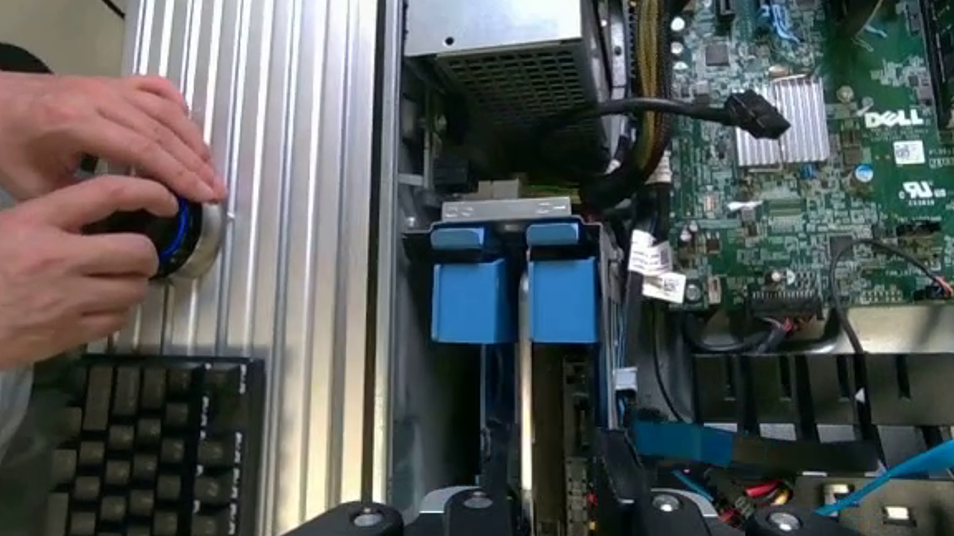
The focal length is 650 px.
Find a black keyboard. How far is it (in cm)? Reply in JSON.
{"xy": [153, 503], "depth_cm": 36.1}
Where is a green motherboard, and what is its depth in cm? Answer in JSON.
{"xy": [915, 181], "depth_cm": 32.0}
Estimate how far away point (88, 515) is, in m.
0.370
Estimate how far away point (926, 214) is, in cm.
31.6
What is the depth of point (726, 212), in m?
0.337
